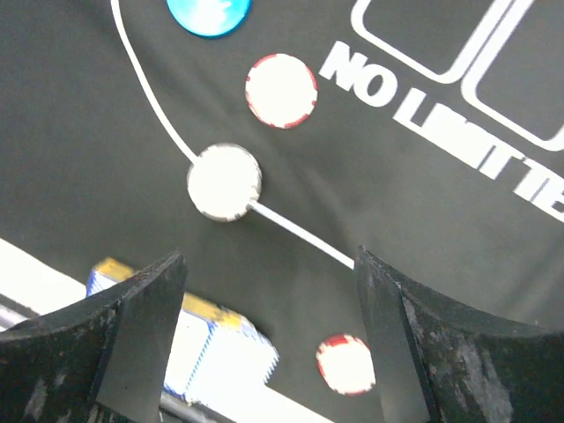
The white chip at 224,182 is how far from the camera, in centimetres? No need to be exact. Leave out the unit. 20
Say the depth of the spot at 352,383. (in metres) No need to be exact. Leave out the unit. 0.25
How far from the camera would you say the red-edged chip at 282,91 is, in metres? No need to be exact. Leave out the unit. 0.20
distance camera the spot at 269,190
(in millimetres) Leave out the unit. 228
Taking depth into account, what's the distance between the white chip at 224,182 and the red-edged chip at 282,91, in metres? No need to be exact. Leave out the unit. 0.06
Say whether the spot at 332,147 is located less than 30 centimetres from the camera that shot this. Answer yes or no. Yes
